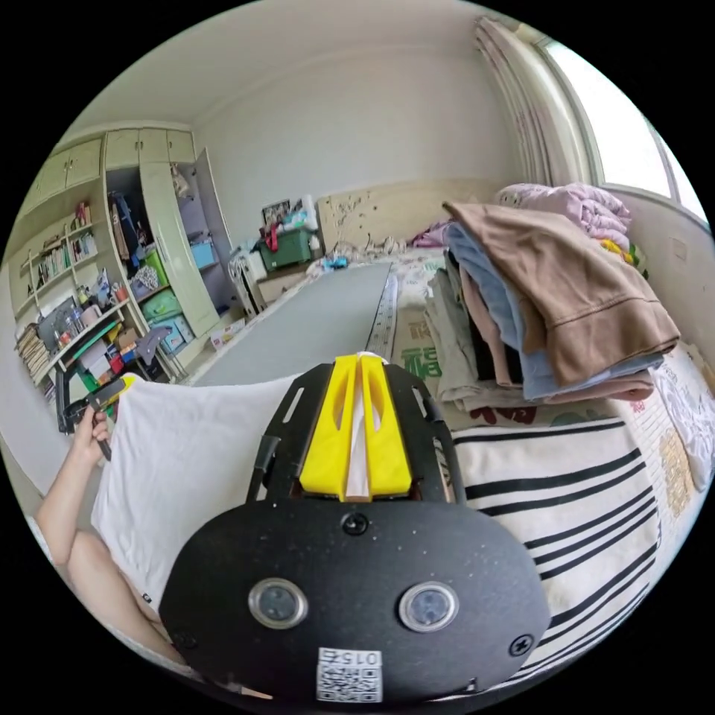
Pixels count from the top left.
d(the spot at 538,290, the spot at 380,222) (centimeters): 212.0
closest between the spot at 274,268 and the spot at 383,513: spot at 383,513
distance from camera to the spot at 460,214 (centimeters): 32.3
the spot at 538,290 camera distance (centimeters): 18.5
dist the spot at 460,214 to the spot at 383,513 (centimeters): 47.0
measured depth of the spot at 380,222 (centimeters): 185.2
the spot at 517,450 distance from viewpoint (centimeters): 18.5
